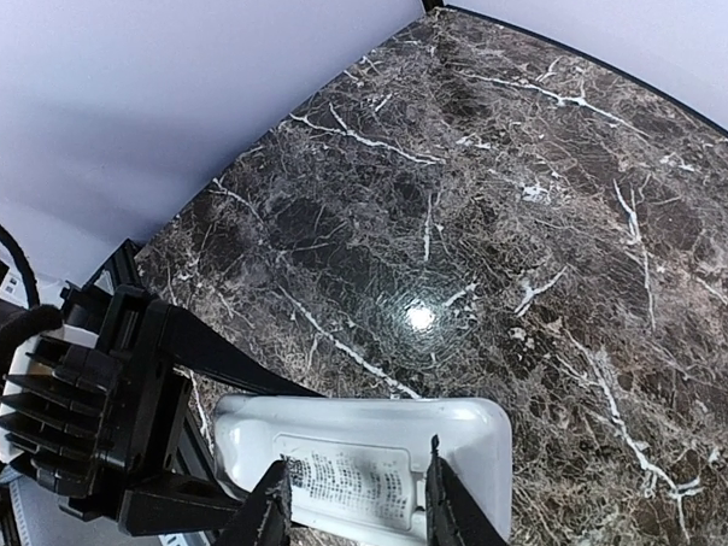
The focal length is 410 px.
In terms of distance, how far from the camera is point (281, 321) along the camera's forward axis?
17.97 inches

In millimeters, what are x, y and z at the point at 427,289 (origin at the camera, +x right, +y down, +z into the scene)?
(64, 17, 412)

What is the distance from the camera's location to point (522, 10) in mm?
534

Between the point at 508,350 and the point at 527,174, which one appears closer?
the point at 508,350

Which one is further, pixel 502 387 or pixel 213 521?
pixel 502 387

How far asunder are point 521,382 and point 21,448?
356 mm

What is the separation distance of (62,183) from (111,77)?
6.94 inches

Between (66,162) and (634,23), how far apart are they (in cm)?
81.1

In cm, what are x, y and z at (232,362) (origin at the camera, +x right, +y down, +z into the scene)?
(-5.3, 3.6, 15.7)

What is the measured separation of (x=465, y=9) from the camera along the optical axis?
0.63 metres

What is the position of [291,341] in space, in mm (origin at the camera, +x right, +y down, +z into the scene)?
(-79, 75, 440)

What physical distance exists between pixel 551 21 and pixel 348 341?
55.3 centimetres

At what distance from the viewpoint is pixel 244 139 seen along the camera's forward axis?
2.134 feet

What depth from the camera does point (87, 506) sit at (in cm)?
11.7

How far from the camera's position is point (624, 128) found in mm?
408

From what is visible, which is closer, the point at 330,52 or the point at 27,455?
the point at 27,455

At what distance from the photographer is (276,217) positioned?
0.53 metres

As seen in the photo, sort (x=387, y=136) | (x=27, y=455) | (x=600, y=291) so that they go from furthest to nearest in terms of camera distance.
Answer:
(x=387, y=136) > (x=600, y=291) > (x=27, y=455)

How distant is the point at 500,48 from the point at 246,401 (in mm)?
601

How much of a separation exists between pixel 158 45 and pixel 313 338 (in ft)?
1.50

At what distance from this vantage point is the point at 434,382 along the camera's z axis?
1.209ft

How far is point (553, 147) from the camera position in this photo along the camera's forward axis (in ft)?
1.42

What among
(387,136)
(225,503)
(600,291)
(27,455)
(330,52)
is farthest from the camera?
(330,52)
